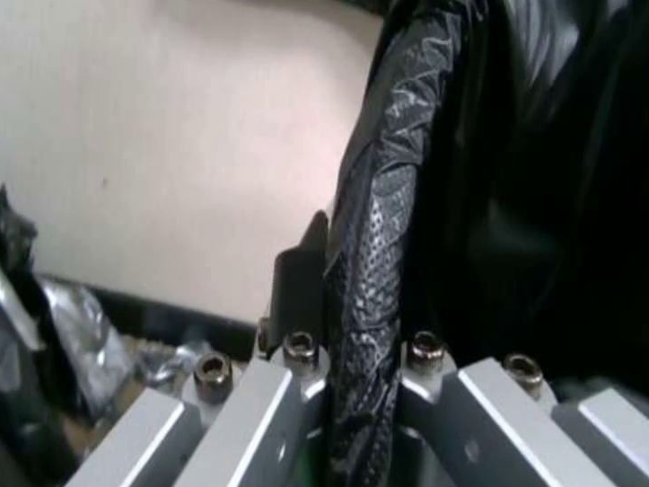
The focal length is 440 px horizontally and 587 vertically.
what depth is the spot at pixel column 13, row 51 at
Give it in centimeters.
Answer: 40.9 centimeters.
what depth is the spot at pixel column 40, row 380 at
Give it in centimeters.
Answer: 39.7 centimeters.
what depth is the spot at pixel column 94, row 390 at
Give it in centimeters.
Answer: 44.5 centimeters.
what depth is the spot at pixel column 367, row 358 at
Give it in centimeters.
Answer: 9.9 centimeters.
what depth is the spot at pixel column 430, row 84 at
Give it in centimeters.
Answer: 11.2 centimeters.
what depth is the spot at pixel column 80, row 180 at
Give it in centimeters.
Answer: 47.4 centimeters.
